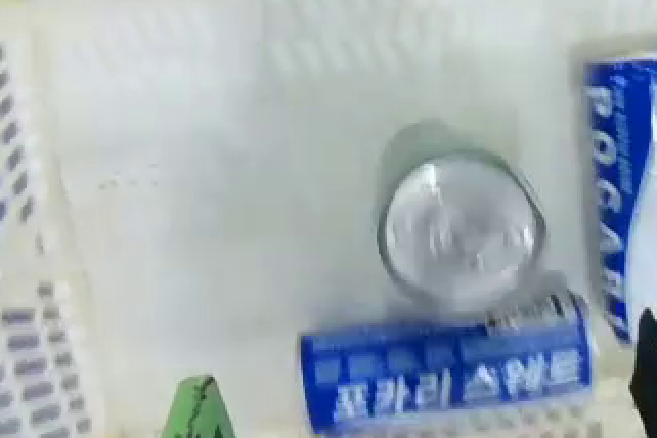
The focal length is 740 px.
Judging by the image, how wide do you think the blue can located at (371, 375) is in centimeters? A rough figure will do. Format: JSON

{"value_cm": 4}

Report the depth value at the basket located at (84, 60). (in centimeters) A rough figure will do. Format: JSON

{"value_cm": 33}

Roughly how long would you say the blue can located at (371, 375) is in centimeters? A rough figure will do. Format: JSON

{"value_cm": 13}

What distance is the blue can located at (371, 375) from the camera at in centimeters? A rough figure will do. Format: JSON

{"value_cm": 32}

